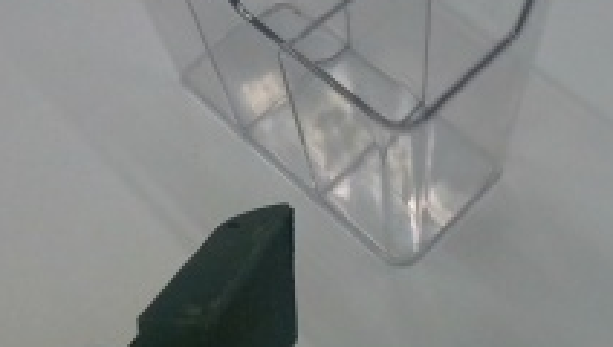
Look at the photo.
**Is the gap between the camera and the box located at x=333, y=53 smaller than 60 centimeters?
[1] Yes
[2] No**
[1] Yes

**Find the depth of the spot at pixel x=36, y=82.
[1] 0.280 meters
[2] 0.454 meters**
[1] 0.280 meters

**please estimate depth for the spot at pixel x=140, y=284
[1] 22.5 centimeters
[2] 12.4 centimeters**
[1] 22.5 centimeters

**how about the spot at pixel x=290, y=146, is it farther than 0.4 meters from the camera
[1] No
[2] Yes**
[1] No

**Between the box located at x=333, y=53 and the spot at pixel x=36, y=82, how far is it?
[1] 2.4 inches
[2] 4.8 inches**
[2] 4.8 inches

